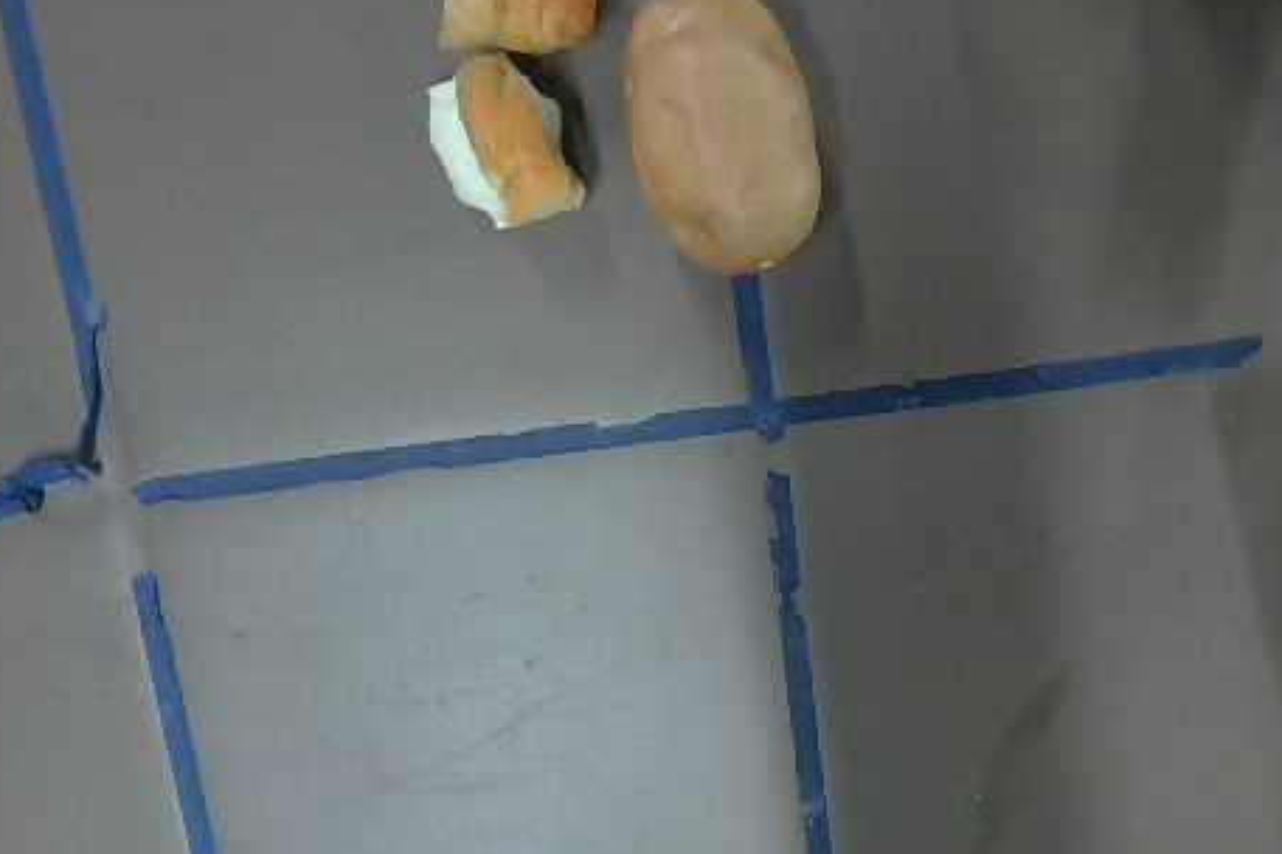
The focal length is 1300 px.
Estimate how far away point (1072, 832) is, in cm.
51.6
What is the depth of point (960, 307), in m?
0.473
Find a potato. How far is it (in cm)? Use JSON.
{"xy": [712, 85], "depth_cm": 40.1}
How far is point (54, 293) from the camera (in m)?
0.463
